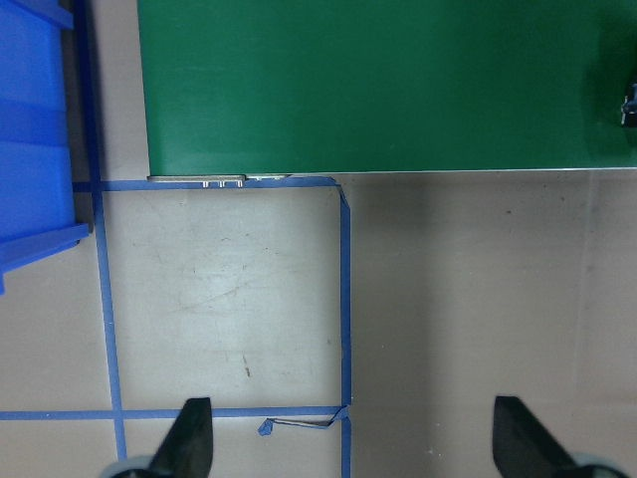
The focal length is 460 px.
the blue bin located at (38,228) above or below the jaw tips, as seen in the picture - above
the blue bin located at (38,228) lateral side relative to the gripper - left
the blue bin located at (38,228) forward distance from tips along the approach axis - 230 mm
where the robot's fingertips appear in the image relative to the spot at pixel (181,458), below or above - above
